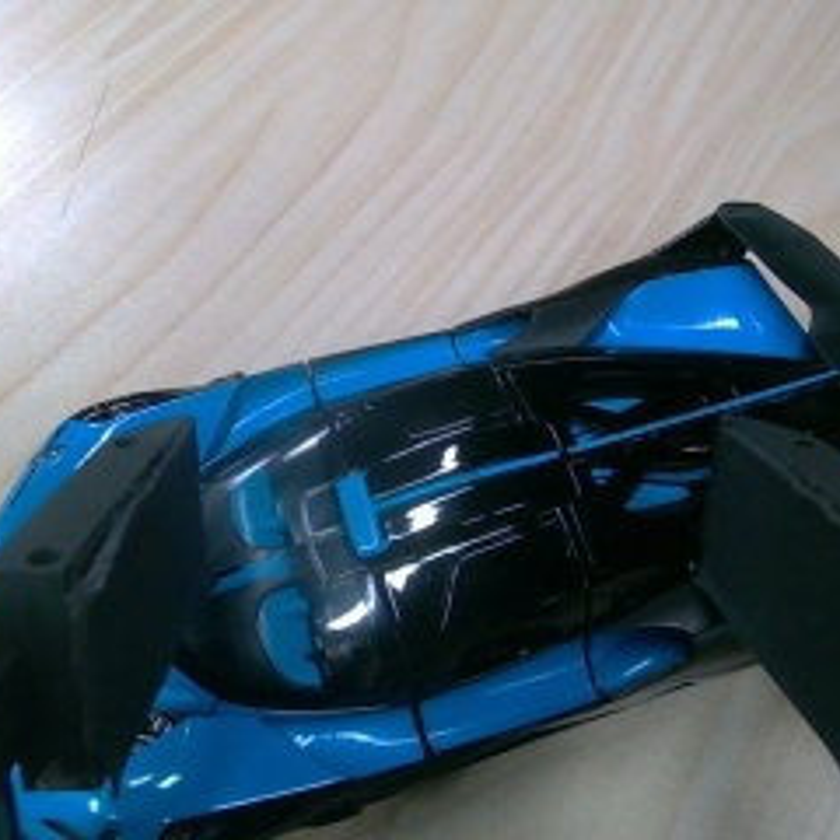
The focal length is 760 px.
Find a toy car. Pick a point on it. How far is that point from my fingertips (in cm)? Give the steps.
Where the fingertips would meet: at (446, 470), depth ≈ 11.4 cm
Toy car: at (456, 474), depth ≈ 10.6 cm
Forward = object depth − fingertip depth = 10.6 − 11.4 = -0.8 cm
Right of the fingertips ≈ 0.1 cm
Down from the fingertips ≈ 0.0 cm
Straight-line distance = √(forward² + right² + down²) = √((-0.8)² + 0.1² + 0.0²) = 0.8 cm
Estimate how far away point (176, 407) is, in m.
0.103
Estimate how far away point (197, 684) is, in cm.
8.9
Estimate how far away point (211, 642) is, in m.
0.089
